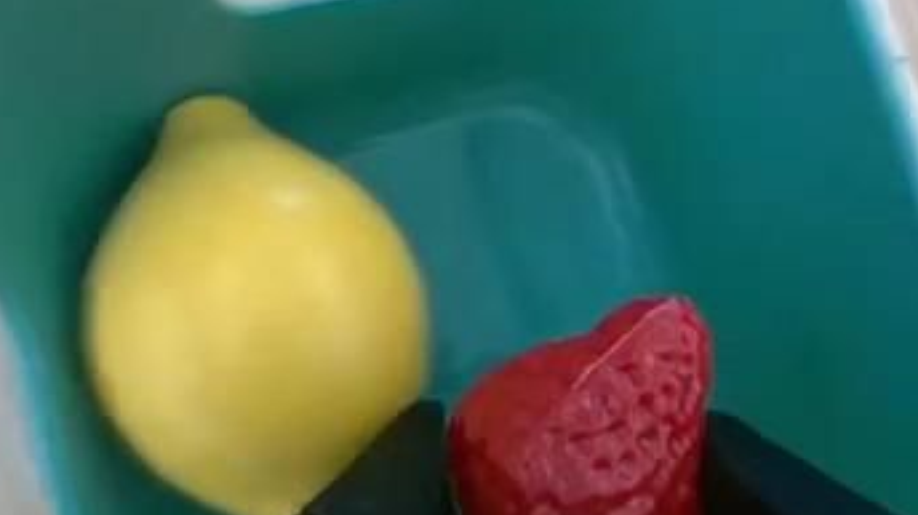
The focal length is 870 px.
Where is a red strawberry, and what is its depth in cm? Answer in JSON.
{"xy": [577, 422], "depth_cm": 9.4}
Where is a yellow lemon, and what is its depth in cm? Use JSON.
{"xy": [257, 302], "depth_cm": 9.8}
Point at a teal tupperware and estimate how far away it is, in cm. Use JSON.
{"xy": [607, 108], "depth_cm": 14.2}
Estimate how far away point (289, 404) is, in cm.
10.0
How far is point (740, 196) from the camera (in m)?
0.128
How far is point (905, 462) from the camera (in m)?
0.113
